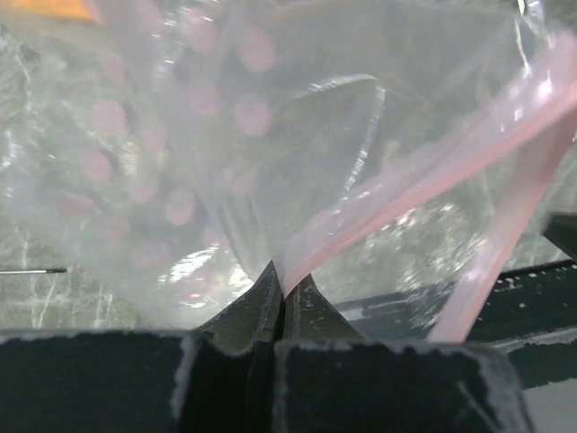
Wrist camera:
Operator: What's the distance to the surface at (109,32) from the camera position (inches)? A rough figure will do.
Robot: about 12 in
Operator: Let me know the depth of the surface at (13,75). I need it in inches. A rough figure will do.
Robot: about 12 in
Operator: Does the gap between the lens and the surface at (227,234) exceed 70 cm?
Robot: no
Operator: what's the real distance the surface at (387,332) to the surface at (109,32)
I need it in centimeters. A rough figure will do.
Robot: about 34 cm
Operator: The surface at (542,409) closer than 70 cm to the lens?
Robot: yes
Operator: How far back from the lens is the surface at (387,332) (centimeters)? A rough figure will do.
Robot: about 35 cm
